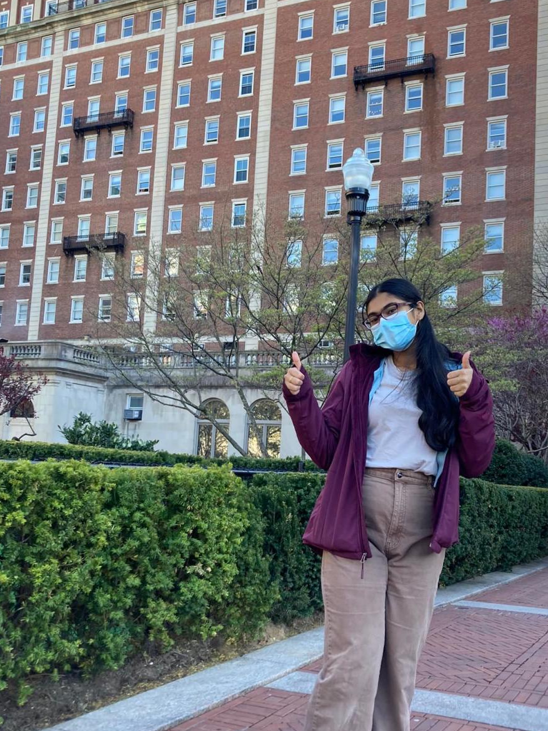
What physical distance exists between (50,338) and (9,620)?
47.9 metres

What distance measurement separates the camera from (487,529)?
11.2 metres

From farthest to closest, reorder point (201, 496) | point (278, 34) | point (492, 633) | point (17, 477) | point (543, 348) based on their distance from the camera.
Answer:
point (278, 34)
point (543, 348)
point (492, 633)
point (201, 496)
point (17, 477)

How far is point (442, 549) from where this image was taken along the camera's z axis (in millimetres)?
2970

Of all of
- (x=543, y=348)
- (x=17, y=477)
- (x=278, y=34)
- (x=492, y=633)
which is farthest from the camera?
(x=278, y=34)

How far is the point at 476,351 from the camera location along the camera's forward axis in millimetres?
22324

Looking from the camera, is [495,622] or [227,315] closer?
[495,622]

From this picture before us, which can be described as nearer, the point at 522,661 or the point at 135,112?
the point at 522,661

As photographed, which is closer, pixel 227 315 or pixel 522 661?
pixel 522 661

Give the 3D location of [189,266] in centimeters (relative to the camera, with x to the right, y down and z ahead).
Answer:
(-232, -274, 2215)

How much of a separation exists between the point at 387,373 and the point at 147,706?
256cm

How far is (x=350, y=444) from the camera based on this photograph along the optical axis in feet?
9.93

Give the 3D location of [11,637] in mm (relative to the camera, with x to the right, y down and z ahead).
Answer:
(-1304, 1352, 3976)

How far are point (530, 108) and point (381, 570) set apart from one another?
39.6 meters

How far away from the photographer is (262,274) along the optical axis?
65.6 feet

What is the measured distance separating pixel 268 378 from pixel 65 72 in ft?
130

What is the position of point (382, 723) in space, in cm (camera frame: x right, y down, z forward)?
(41, 134, 295)

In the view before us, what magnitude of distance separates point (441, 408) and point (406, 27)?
4420cm

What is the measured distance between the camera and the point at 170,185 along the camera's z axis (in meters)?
48.0

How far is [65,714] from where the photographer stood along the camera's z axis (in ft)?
14.3

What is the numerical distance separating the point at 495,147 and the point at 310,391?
128ft

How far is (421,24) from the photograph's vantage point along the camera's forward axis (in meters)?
42.4

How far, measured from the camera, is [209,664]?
18.0 ft
